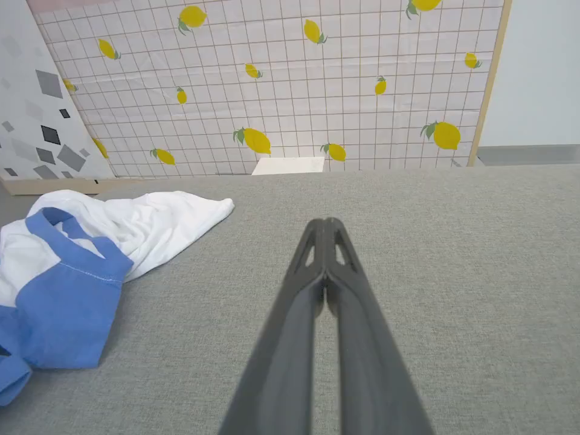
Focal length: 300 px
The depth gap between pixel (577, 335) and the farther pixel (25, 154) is 96.1 centimetres.
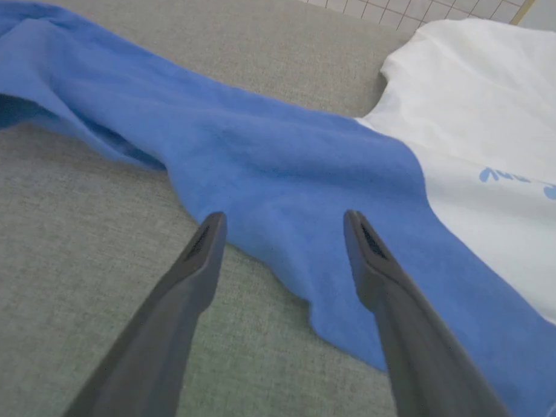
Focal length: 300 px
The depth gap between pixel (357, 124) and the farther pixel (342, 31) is 10.9 centimetres.
